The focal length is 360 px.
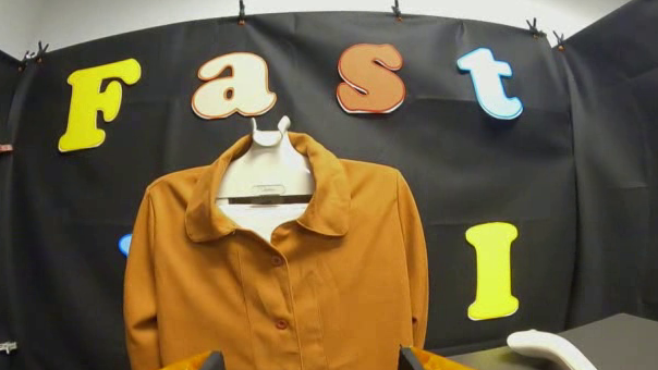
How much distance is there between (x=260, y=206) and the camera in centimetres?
46.7

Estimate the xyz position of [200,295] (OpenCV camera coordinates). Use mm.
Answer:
(-167, 164, 423)

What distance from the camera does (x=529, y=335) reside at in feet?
1.547

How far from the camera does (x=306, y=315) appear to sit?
42.8 cm

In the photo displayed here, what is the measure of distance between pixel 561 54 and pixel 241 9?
120.6cm

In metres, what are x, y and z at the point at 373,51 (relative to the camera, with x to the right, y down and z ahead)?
(0.134, -0.457, 0.992)

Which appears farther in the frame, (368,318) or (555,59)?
(555,59)

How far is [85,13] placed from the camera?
0.930 m

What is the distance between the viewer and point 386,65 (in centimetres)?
98.8

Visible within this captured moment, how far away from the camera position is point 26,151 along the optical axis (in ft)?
2.507

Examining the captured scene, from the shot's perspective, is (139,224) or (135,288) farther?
(139,224)

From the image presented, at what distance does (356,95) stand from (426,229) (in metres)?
0.460

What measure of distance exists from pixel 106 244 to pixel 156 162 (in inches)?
10.81

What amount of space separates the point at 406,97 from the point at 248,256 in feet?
2.447

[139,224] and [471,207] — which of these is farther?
[471,207]

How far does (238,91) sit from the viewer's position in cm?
90.2

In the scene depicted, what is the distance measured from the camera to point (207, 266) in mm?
436

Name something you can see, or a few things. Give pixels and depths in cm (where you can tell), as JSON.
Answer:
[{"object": "dark-topped table", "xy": [644, 347]}, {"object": "black cloth wall", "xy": [632, 159]}, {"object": "white garment steamer", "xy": [565, 361], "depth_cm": 36.2}]
